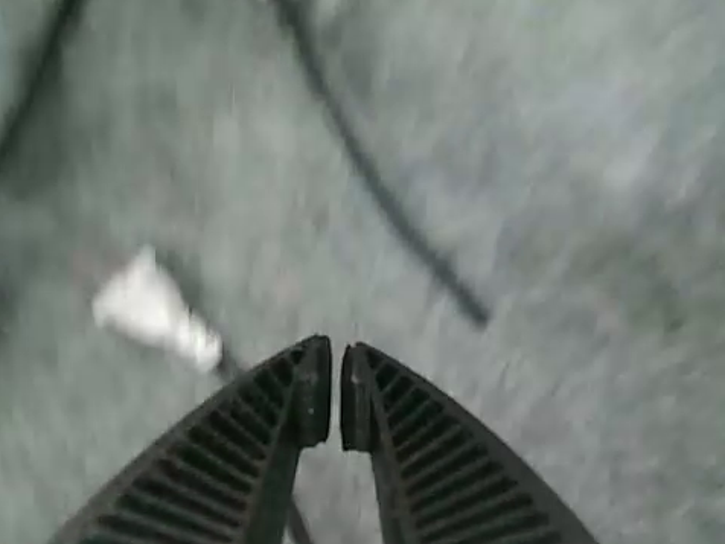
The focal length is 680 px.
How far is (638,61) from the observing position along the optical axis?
214 mm

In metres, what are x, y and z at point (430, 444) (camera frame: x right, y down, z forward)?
(0.010, 0.026, 0.103)

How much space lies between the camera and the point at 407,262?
0.220 m

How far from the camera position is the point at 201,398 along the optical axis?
224 mm

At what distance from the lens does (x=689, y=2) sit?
0.698 feet

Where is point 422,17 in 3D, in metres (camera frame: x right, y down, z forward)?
(0.019, -0.079, 0.211)

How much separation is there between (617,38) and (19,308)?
0.205 meters

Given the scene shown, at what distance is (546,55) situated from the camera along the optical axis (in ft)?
0.699

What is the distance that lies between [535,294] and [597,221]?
0.031 metres

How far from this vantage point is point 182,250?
21.7 cm

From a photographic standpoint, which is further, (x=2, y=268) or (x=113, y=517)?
(x=2, y=268)

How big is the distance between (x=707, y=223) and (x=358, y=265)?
0.376 feet

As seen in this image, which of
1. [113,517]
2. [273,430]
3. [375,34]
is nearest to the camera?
[113,517]

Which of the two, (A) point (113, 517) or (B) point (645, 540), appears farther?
(B) point (645, 540)

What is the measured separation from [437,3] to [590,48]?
5.0 centimetres

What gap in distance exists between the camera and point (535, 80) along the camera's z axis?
0.701 feet

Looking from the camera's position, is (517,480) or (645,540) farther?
(645,540)

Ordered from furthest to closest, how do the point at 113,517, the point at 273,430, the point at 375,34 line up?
the point at 375,34 → the point at 273,430 → the point at 113,517

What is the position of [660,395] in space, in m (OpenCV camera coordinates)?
(0.099, 0.041, 0.228)

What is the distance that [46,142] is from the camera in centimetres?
21.2

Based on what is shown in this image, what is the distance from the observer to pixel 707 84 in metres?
0.215

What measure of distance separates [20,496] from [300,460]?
9.0 cm

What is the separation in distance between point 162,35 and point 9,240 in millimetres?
78
